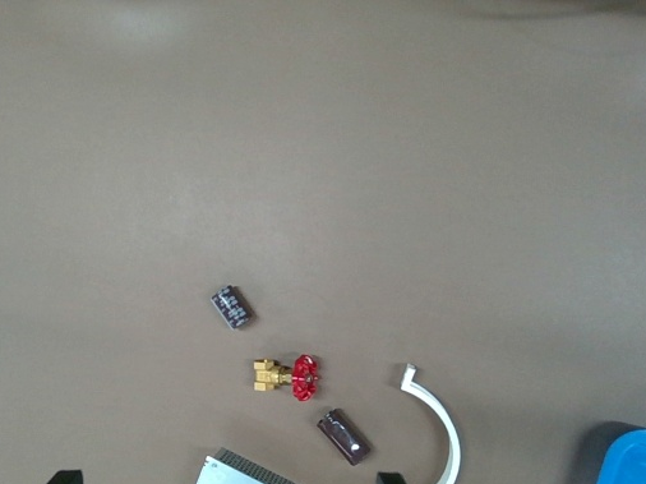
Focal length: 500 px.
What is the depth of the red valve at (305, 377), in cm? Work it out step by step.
True size ≈ 5.1 cm
Edges: (305, 354), (305, 400)
Apparent size = 400 - 354 = 46 px
Depth = focal length × true size / apparent size = 500 × 5.1 / 46 = 55.4 cm
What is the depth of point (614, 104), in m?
0.49
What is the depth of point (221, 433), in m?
0.62
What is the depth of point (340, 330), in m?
0.57
